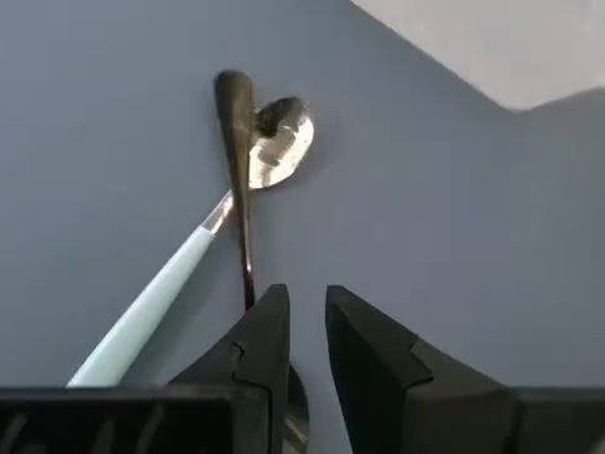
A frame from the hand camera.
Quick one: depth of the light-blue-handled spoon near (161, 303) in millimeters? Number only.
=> 165
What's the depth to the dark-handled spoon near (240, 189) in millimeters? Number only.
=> 176
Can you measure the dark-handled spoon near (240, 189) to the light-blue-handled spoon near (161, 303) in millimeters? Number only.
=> 58
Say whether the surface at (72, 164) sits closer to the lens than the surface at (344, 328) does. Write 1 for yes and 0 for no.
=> 0
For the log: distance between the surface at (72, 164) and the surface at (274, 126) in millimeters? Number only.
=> 89
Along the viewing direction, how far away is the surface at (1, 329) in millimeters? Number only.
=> 154
